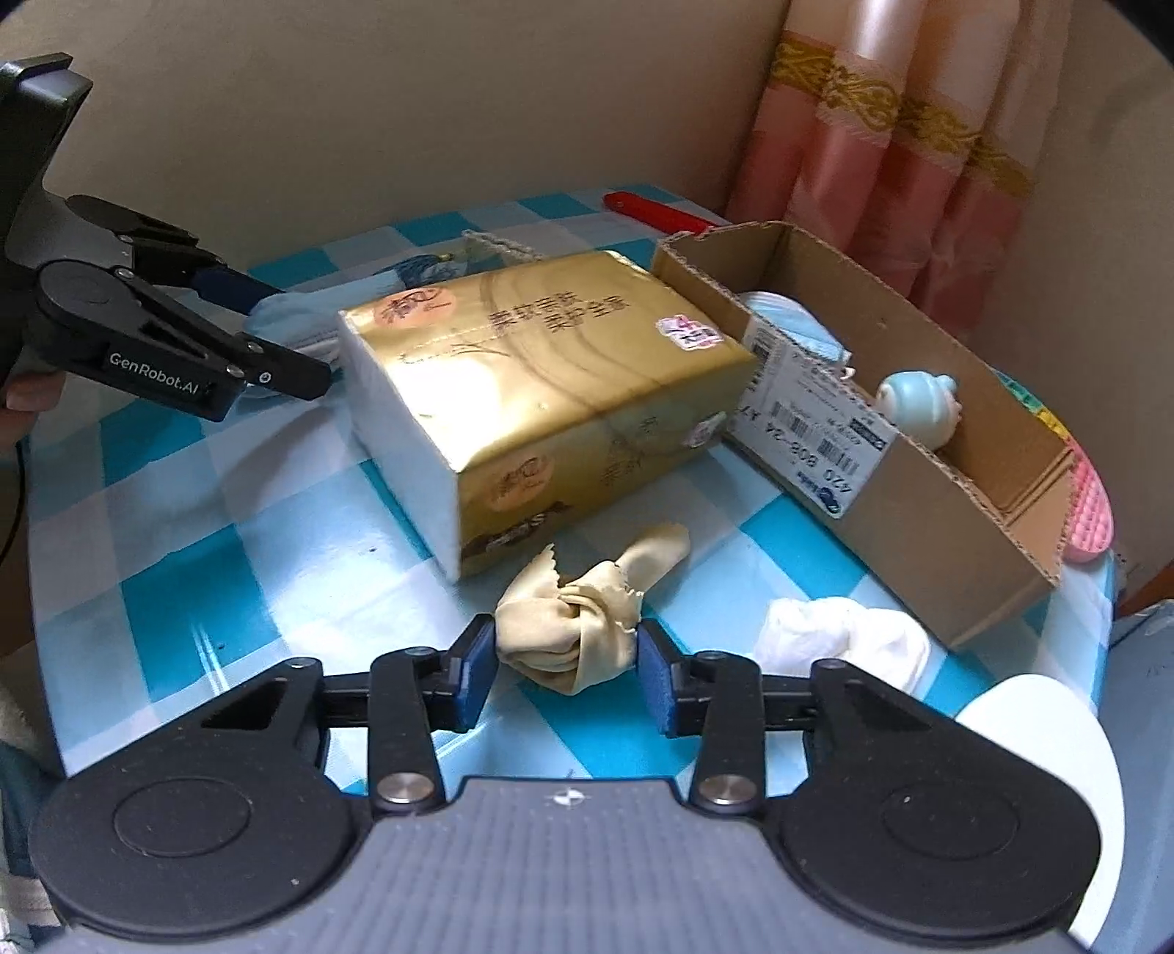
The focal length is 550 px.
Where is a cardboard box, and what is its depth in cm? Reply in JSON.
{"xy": [515, 398], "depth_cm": 15.8}
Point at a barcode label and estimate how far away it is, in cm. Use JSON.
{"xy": [829, 452], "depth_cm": 20.5}
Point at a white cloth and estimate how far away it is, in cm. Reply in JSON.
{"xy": [886, 643], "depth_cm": 15.6}
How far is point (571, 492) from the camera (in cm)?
18.4
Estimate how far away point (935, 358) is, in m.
0.25
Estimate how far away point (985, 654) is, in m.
0.20
